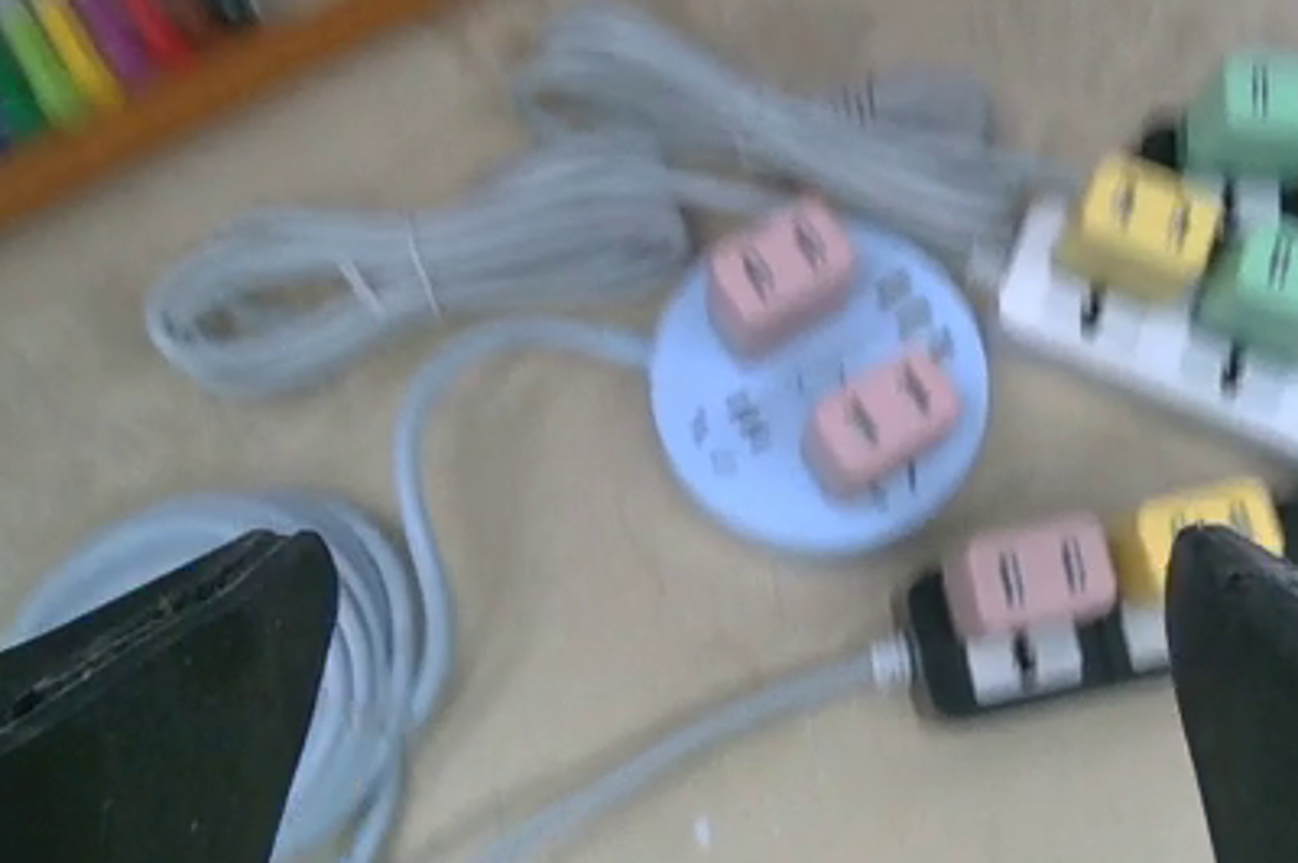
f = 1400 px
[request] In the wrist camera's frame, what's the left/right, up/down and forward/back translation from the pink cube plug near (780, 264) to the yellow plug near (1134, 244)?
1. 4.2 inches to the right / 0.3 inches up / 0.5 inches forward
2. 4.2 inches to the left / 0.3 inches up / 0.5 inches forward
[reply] 1
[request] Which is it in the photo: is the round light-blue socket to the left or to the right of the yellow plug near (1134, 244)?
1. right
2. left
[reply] 2
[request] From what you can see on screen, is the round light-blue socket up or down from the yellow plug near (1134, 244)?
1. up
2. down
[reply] 2
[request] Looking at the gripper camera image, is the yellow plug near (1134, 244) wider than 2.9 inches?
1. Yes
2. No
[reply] 2
